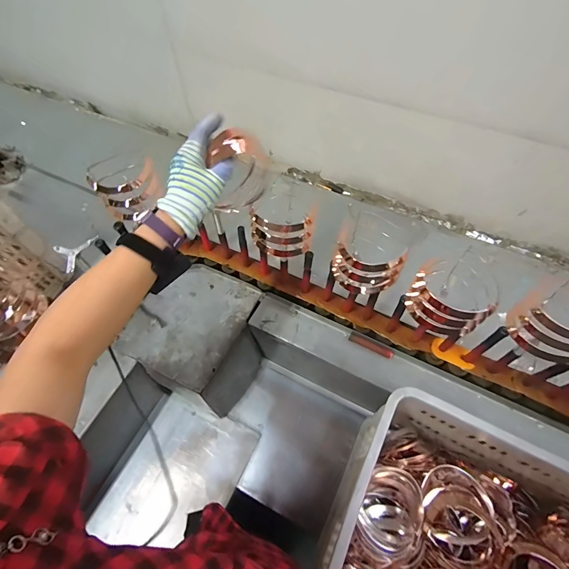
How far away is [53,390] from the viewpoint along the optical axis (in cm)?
32.6

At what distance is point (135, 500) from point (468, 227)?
1035mm

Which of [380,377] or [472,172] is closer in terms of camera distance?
[380,377]

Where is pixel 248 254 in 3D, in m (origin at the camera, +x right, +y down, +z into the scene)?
(-0.085, -0.071, 0.779)

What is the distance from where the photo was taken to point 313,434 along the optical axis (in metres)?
0.78

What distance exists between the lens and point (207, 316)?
0.75m

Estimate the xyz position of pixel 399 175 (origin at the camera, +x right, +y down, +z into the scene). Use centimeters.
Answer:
(30.0, -28.4, 86.4)

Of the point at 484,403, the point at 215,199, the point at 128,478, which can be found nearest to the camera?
the point at 215,199

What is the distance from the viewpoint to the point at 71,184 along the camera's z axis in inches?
37.93

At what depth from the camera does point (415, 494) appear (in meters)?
0.60

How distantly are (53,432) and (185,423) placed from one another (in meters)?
0.57

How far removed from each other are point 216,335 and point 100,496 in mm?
433

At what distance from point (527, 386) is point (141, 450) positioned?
2.744 feet

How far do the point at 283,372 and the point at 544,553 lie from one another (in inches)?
22.75

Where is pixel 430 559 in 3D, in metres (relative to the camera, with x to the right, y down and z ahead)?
(0.244, 0.460, 0.554)

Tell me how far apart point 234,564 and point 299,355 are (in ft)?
1.47

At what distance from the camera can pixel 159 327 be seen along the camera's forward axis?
73.9cm

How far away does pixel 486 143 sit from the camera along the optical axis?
0.73 m

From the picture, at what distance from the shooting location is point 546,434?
2.033 ft

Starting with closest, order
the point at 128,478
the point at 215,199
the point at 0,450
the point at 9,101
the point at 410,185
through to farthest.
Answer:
the point at 0,450 → the point at 215,199 → the point at 128,478 → the point at 410,185 → the point at 9,101

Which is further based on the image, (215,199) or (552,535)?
(552,535)

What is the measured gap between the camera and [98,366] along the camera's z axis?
2.259ft

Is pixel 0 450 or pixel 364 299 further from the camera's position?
pixel 364 299
